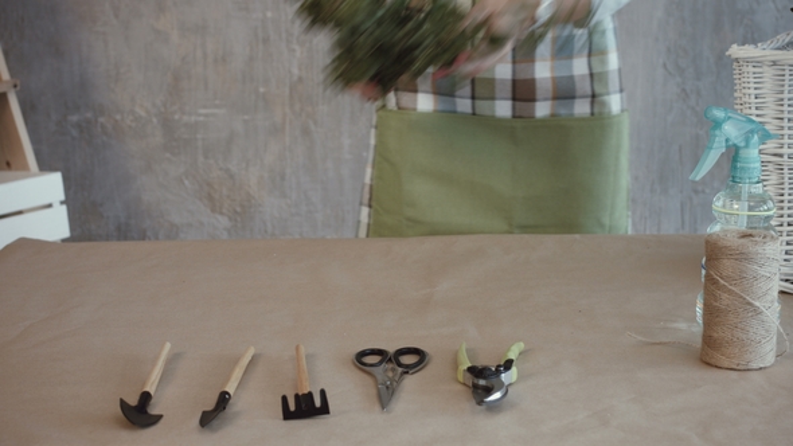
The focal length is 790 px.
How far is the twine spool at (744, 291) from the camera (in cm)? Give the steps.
Opposite edges: (744, 229), (738, 370)
Actual size ≈ 13.6 cm
Size in pixels = √((744 - 738)² + (370 - 229)²) = 141 px
Distance from the camera = focal length · actual size / size in pixels = 790 · 13.6 / 141 = 76.2 cm
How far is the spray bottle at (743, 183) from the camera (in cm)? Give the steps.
Opposite edges: (711, 105), (711, 233)
Actual size ≈ 14.0 cm
Size in pixels = 233 - 105 = 128 px
Distance from the camera = focal length · actual size / size in pixels = 790 · 14.0 / 128 = 86.4 cm
